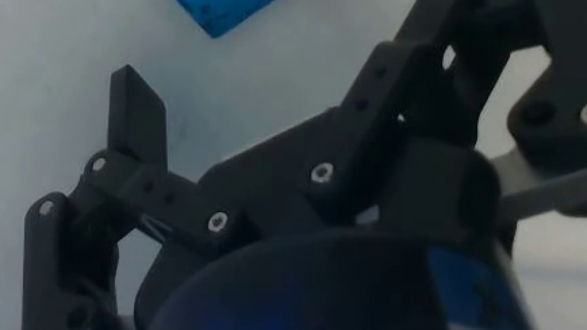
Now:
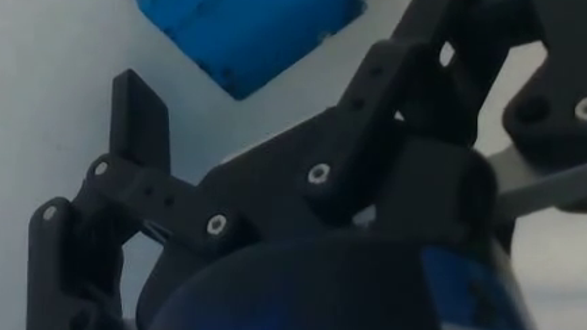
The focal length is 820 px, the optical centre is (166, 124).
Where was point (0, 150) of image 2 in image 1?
out of view
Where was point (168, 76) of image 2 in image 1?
[152, 29]
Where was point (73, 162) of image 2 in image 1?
[60, 108]
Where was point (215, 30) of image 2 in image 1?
out of view
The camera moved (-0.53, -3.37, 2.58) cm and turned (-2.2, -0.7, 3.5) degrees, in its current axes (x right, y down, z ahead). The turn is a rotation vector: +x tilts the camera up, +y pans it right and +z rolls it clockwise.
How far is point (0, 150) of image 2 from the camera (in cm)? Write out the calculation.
Same point in image 1: out of view, so can't triangulate
Depth by eye: about 32.2 cm
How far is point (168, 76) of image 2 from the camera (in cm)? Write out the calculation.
Same point in image 1: (152, 29)
Lens distortion: small
Without the rotation = (152, 29) rotated by (2.2, 0.7, -3.5) degrees = (155, -2)
Disparity in y = -2 - 76 = -78 px
Pixels from centre = -2 - 124 = -126 px
Depth = (focal length * move down - pixels from centre * move ahead) / disparity = (820 * (-3.37) - (-126) * 2.58) / (-78) = (-2763.4 - (-325.08)) / (-78) = -2438.32 / (-78) = 31.3 cm
